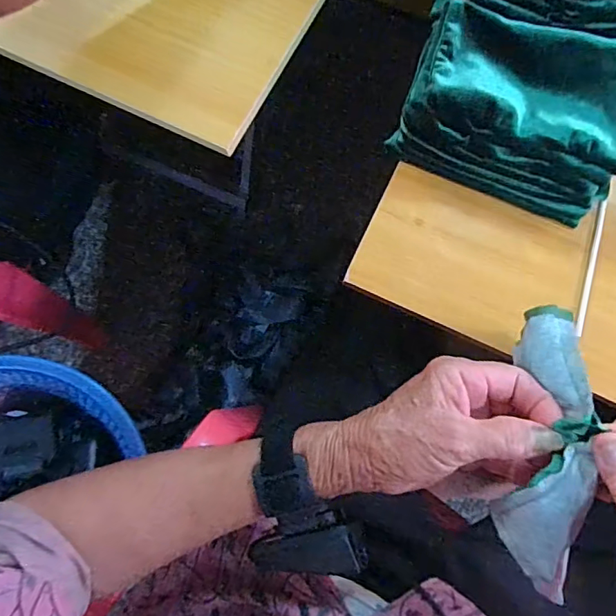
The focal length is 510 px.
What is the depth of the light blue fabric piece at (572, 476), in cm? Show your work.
Edges: (570, 316), (531, 582)
Real span ≈ 15.7 cm
Span in the image = √((570 − 531)² + (582 − 316)²) = 269 px
Distance = focal length × real span ÷ span in the image = 510 × 15.7 ÷ 269 = 29.8 cm
